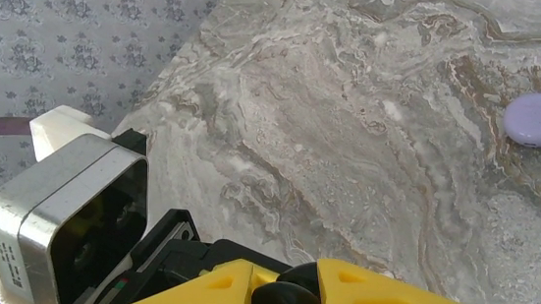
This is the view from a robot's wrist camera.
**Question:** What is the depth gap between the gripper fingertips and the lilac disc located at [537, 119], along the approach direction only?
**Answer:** 22.6 cm

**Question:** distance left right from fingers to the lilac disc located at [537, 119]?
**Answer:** 21.7 cm to the right

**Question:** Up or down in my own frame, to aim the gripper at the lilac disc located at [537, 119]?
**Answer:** down

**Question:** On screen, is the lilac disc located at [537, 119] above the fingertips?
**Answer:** yes

